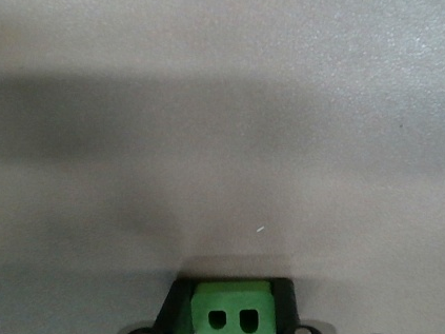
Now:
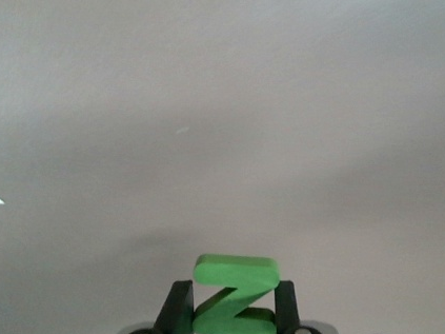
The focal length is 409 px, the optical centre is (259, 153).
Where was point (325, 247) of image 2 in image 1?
out of view
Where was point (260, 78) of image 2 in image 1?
[406, 196]
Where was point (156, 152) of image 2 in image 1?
[218, 245]
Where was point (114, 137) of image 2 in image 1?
[167, 204]
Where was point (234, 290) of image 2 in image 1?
moved
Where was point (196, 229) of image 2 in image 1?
out of view
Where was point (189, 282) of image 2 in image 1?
on the gripper
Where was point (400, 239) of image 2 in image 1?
out of view
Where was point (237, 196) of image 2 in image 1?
out of view
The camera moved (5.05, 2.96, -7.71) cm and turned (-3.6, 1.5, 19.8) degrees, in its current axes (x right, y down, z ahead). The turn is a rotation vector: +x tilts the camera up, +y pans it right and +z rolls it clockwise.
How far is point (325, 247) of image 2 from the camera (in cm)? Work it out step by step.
Same point in image 1: out of view, so can't triangulate
Depth by eye ≈ 25.7 cm
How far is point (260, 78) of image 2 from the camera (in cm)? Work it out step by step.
Same point in image 1: (406, 196)
Lens distortion: small
With the camera's turn undone = (406, 196) rotated by (3.6, -1.5, -19.8) degrees = (396, 120)
Disparity in x = 396 - 260 = 136 px
Pixels from centre = 396 - 259 = 137 px
Depth = (focal length · move right - pixels from centre · move ahead) / disparity = (409 · 5.05 - 137 · (-7.71)) / 136 = (2065.45 - (-1056.27)) / 136 = 3121.72 / 136 = 23.0 cm
